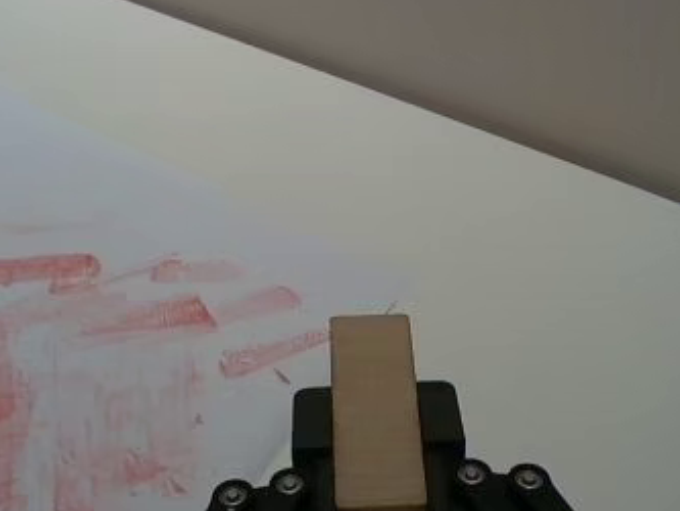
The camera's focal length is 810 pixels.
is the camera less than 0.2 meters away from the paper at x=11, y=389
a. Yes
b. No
b. No
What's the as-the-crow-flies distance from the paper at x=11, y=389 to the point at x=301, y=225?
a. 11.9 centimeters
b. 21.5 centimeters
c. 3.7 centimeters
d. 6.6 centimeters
a. 11.9 centimeters
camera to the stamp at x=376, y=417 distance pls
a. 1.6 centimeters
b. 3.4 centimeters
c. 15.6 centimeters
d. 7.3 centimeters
c. 15.6 centimeters
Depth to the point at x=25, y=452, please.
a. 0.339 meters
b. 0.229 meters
b. 0.229 meters
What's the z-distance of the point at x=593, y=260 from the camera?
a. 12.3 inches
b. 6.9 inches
a. 12.3 inches
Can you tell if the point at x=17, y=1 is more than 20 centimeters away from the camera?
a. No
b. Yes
b. Yes
